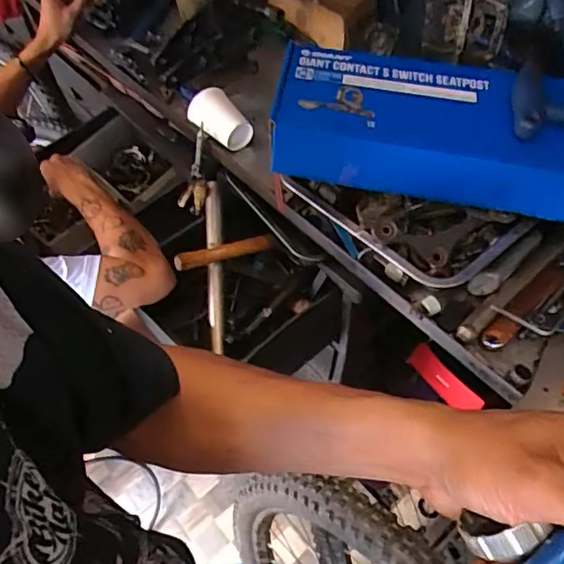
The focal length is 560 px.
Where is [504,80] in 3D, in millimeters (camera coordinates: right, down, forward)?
(257, -233, 644)

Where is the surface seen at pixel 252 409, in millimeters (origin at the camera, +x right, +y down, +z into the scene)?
(-20, 84, 369)

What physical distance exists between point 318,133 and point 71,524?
1.442 feet

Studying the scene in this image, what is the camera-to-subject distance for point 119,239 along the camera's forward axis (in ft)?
2.863

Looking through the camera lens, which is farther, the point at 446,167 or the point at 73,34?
the point at 73,34

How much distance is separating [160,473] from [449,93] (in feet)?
3.675

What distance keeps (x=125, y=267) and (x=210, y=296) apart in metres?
0.147

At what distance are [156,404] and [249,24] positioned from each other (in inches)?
30.26

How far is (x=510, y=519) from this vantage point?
274 millimetres

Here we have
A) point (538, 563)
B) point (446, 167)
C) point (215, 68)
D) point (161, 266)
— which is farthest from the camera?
point (215, 68)

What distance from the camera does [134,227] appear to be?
0.898m

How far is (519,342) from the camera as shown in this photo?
66.0cm

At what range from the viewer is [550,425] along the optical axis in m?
0.285

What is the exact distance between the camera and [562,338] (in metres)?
0.642

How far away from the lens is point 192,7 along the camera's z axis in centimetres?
100.6

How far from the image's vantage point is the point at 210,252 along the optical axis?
89.9 centimetres

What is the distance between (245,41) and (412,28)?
0.287 meters

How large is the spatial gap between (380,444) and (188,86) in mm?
772

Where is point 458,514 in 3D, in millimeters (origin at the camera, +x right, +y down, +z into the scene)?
(97, 129, 313)

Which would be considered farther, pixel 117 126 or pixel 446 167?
pixel 117 126

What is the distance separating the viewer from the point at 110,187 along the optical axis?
42.22 inches

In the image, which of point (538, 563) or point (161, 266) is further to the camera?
point (161, 266)

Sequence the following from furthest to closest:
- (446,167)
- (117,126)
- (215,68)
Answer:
(117,126)
(215,68)
(446,167)
